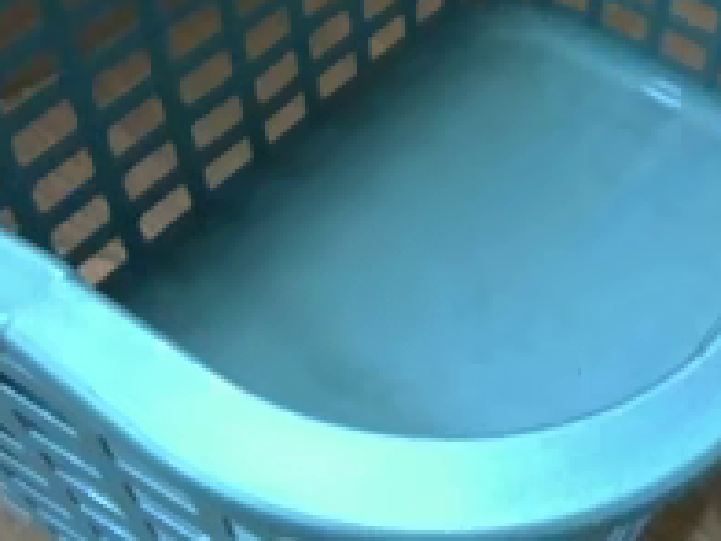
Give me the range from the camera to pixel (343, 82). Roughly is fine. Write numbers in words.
twenty-three inches
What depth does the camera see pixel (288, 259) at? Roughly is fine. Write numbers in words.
twenty-one inches
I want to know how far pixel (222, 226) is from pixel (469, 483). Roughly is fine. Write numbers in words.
fifteen inches
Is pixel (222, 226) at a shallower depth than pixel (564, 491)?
no
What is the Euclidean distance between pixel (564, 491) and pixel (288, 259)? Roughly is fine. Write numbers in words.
fourteen inches
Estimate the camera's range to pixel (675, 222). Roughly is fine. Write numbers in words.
twenty-two inches
